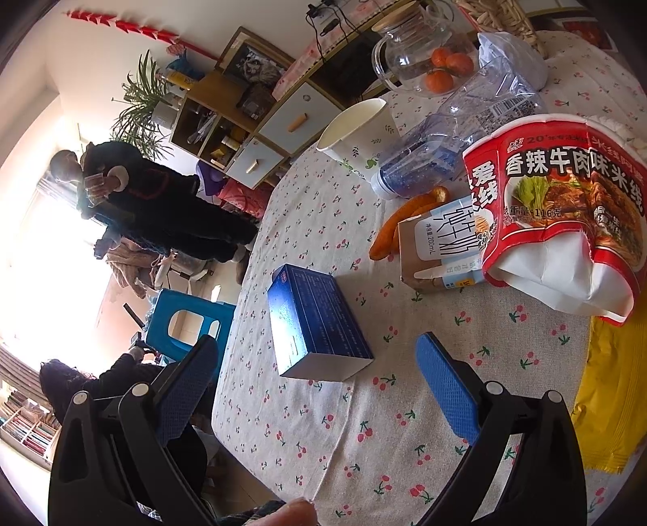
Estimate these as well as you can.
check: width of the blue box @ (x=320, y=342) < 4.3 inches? yep
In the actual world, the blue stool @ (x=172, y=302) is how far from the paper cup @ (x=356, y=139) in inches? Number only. 41.3
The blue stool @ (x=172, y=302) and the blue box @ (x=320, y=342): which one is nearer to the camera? blue box
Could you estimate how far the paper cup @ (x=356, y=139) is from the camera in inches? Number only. 8.2
